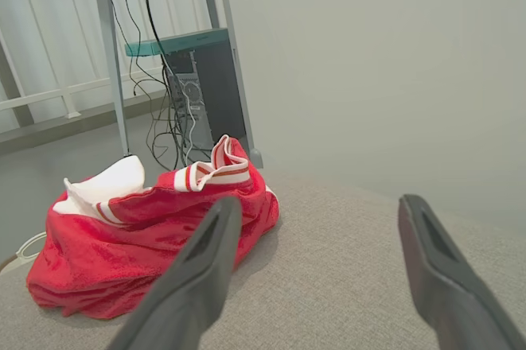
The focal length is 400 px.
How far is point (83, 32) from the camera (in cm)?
210.0
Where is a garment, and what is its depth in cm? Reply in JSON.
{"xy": [140, 246], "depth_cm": 31.7}
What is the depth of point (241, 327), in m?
0.29
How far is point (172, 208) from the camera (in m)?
0.30
